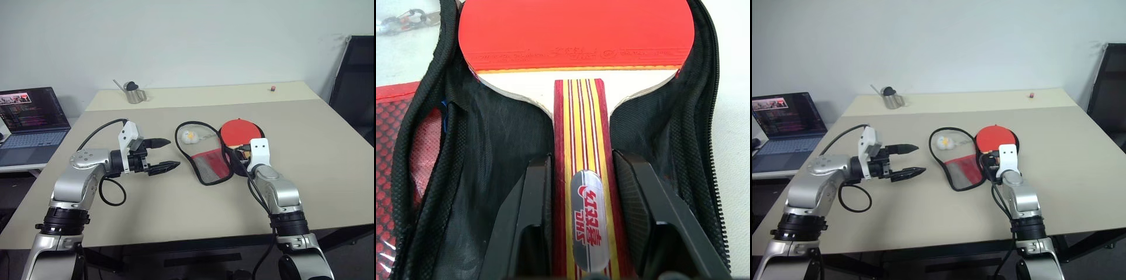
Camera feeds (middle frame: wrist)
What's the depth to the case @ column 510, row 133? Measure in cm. ~11.8 centimetres
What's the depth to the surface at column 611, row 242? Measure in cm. ~7.5 centimetres
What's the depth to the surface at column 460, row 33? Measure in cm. ~12.7 centimetres
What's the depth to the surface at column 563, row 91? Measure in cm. ~10.8 centimetres
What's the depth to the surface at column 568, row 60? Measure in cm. ~12.1 centimetres
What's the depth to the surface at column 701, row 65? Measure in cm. ~14.3 centimetres
